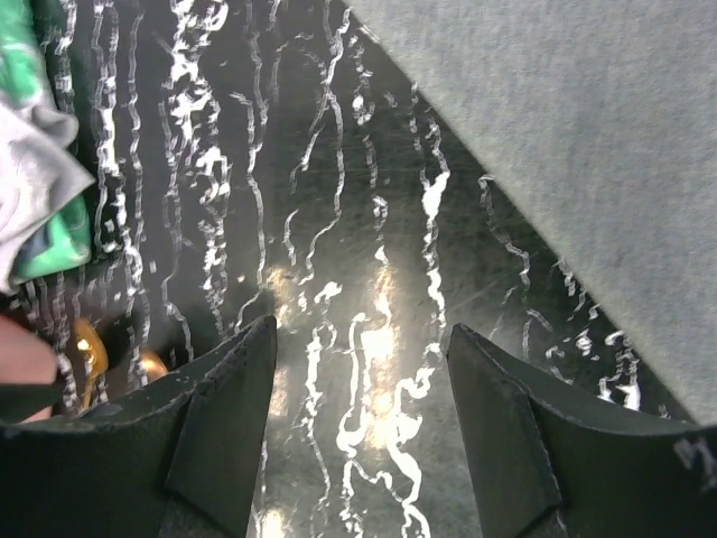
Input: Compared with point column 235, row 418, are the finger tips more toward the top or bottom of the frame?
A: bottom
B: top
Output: B: top
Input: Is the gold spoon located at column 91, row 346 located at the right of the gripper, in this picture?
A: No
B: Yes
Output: A: No
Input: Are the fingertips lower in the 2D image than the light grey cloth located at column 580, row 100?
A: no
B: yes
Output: B: yes
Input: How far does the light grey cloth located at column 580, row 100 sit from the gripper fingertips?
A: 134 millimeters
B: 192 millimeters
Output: B: 192 millimeters
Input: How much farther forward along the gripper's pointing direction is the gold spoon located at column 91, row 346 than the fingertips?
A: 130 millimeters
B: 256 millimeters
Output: A: 130 millimeters
